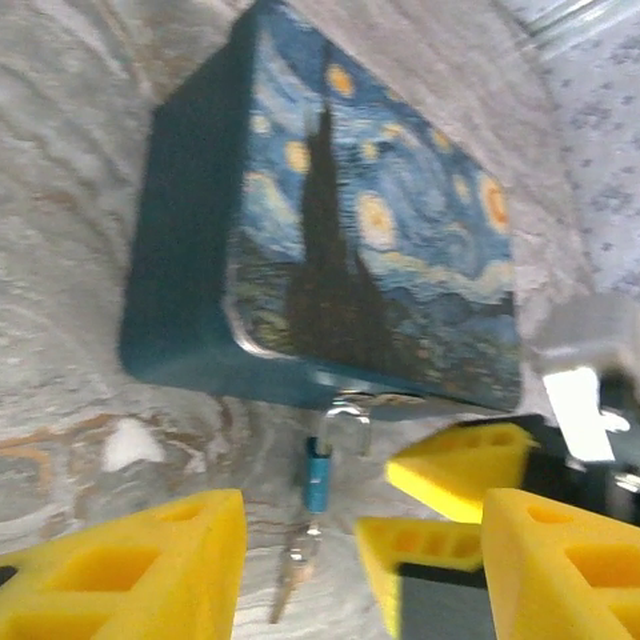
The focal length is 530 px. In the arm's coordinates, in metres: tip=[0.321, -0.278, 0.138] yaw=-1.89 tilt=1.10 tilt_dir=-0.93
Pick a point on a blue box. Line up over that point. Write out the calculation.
Blue box: at (320, 246)
Going straight down, the gripper lands at: (83, 520)
Gap right in the image ≈ 0.027 m
Gap up in the image ≈ 0.083 m
Image right, in the arm's axes = (cos(yaw), sin(yaw)) = (cos(-1.89), sin(-1.89)) = (-0.314, -0.949)
Image up, in the arm's axes = (-sin(yaw), cos(yaw)) = (0.949, -0.314)
Move = gap right × image right + gap up × image up = 0.027 × (-0.314, -0.949) + 0.083 × (0.949, -0.314) = (0.070, -0.052) m
New position = tip + move = (0.321, -0.278) + (0.070, -0.052) = (0.391, -0.330) m
Distance to move = √(0.070² + (-0.052)²) = 0.087 m
Lined up before moving (within 0.02 m)? 0.087 ≥ 0.02, so no
